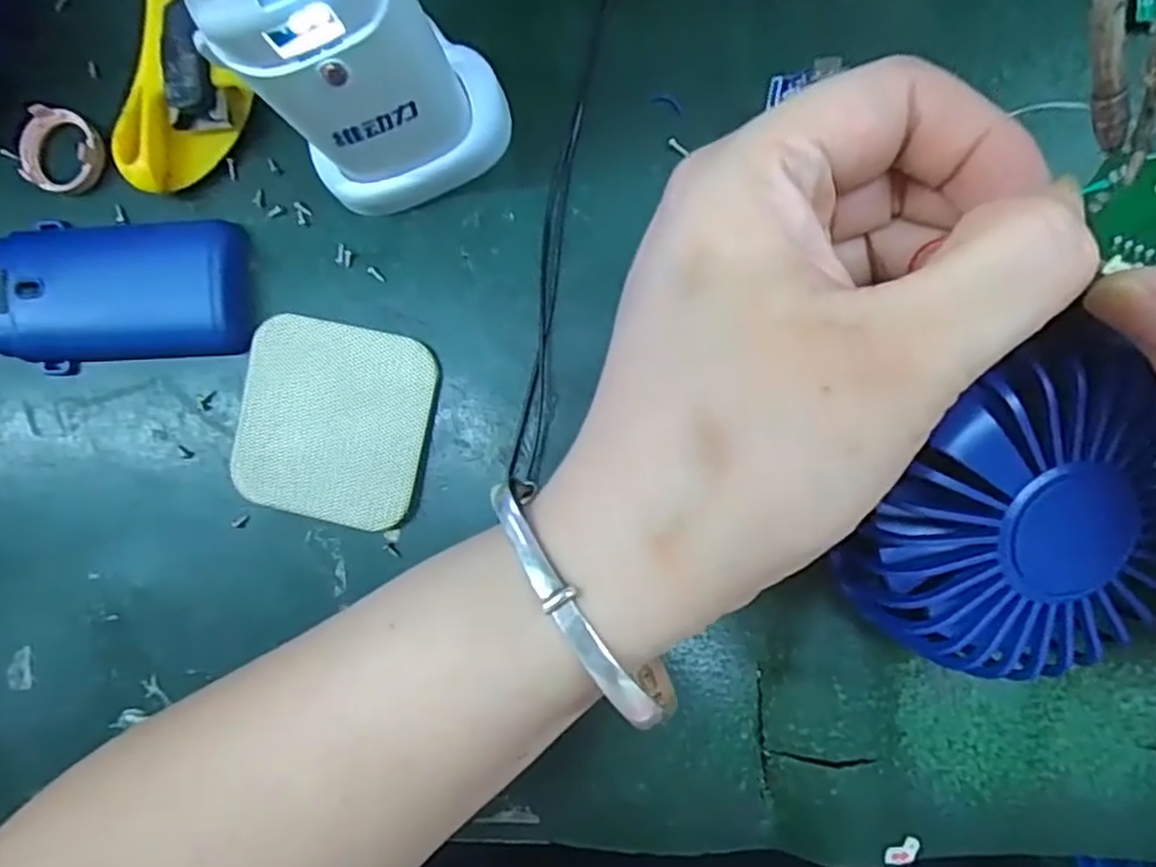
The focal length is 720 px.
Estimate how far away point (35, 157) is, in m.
0.24
